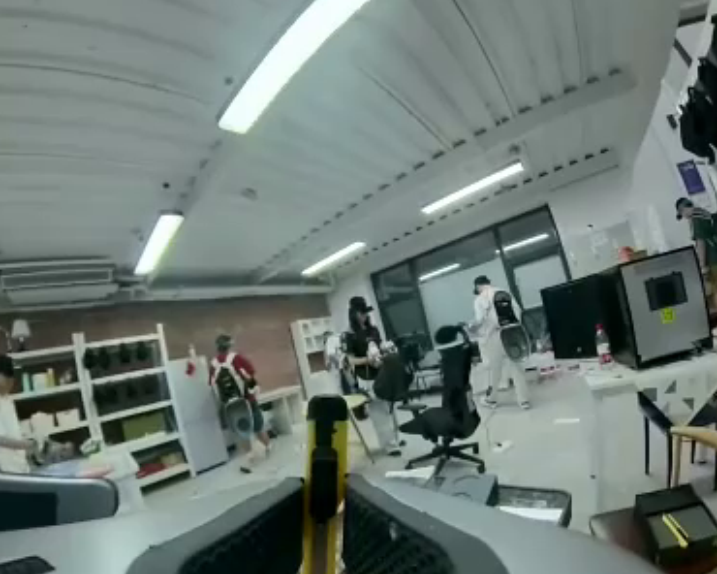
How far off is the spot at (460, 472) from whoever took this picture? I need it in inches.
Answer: Roughly 76.0 inches
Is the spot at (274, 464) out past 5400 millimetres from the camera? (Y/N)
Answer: N
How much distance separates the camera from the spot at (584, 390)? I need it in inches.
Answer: Roughly 109.0 inches
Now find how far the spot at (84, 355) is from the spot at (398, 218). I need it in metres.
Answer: Roughly 4.548 metres
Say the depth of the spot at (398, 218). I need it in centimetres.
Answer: Roughly 453.1 centimetres
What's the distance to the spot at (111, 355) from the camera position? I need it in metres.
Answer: Roughly 2.573 metres
